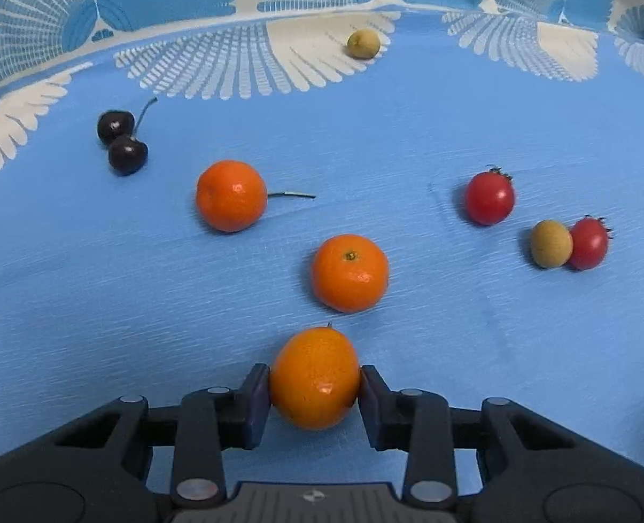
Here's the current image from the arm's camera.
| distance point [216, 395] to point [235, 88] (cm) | 25 |
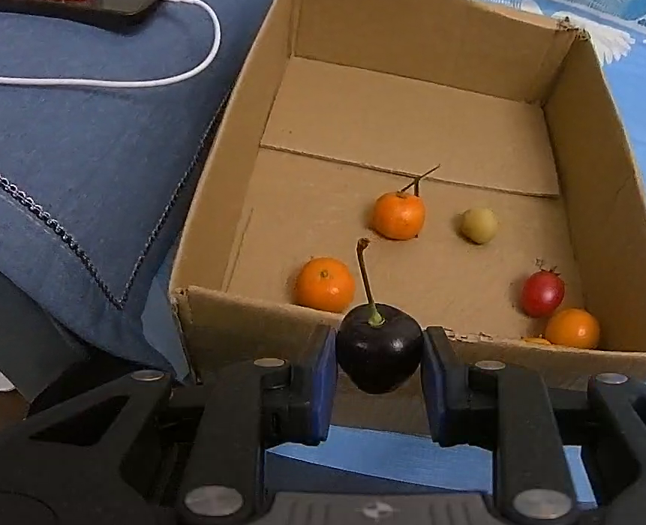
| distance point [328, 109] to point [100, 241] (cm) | 26 |
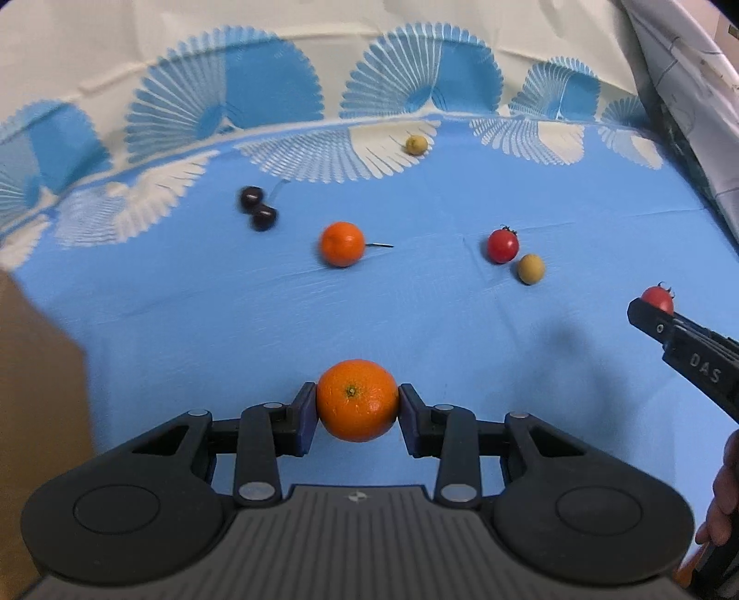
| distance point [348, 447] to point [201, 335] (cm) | 15 |
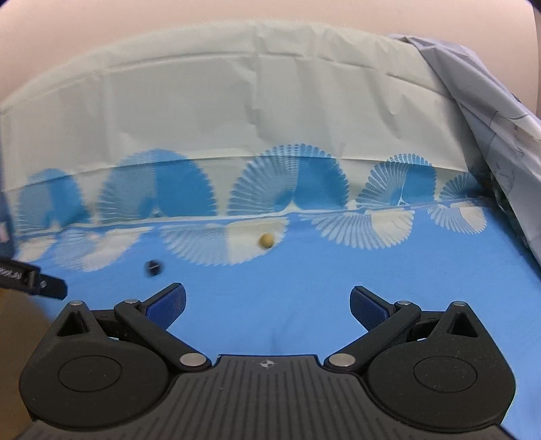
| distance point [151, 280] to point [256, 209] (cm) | 27 |
